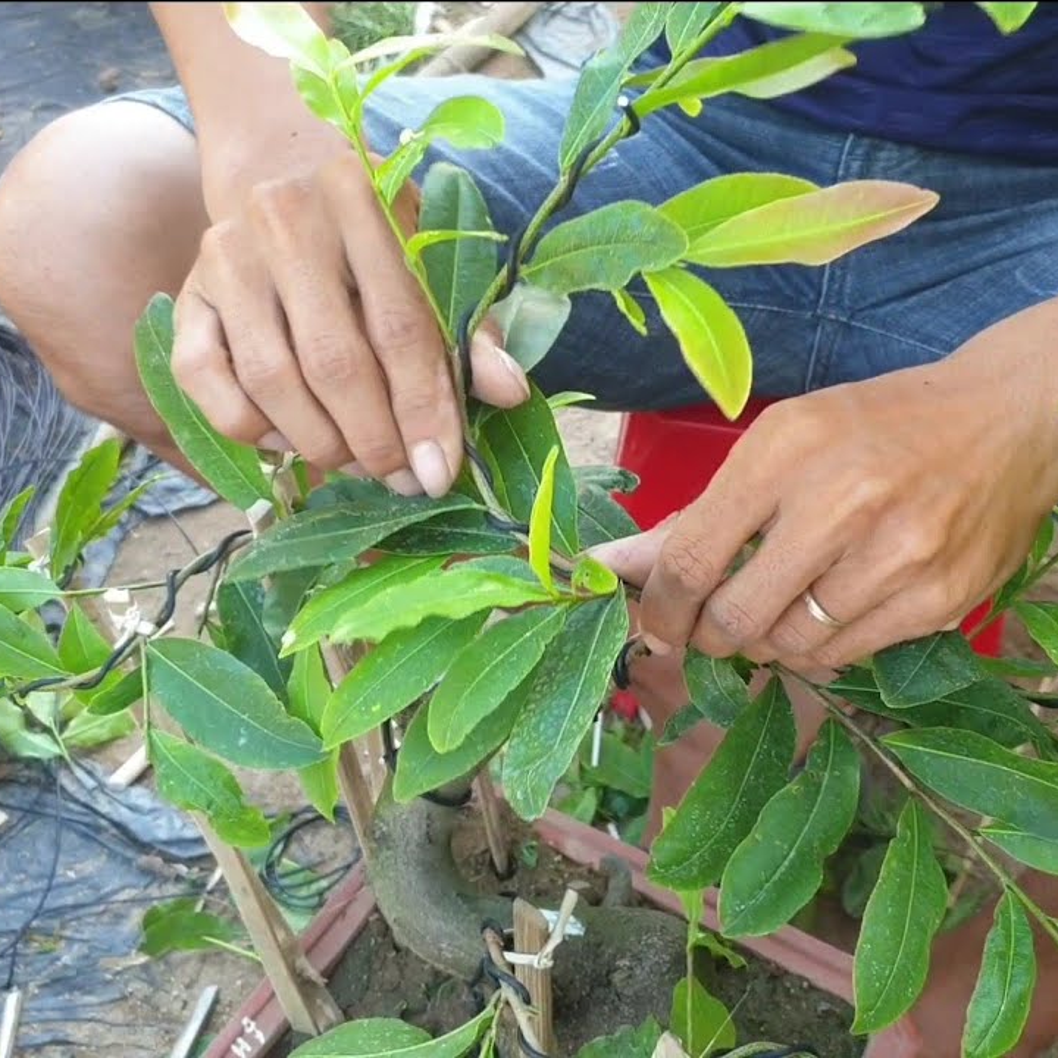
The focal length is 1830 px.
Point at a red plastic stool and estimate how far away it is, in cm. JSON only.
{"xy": [692, 466], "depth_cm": 91.1}
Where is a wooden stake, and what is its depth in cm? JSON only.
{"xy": [275, 942], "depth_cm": 67.7}
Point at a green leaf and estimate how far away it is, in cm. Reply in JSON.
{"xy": [1039, 794], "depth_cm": 53.9}
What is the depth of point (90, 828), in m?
0.997
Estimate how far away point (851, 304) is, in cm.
81.3
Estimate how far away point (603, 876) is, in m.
0.765
